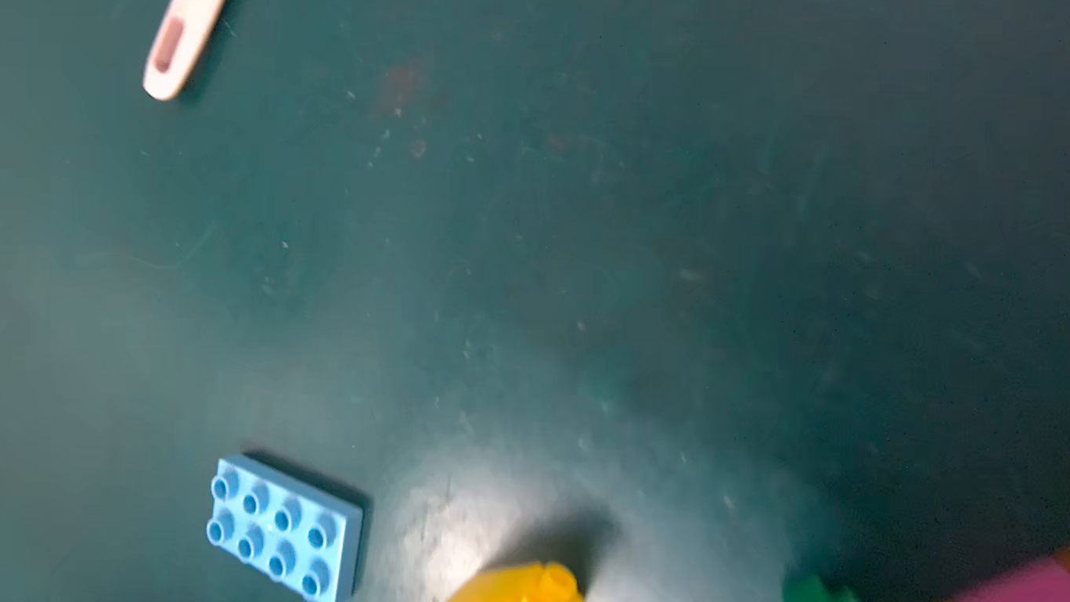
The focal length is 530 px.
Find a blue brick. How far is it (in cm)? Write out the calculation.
Position in the image: (282, 525)
Edge pixels: (264, 572), (304, 484)
Apparent size = √((304 − 264)² + (572 − 484)²) = 97 px
Actual size ≈ 3.4 cm
Depth = focal length × actual size / apparent size = 530 × 3.4 / 97 = 18.6 cm
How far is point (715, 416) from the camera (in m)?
0.133
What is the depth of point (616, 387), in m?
0.144
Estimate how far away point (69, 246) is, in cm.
27.3
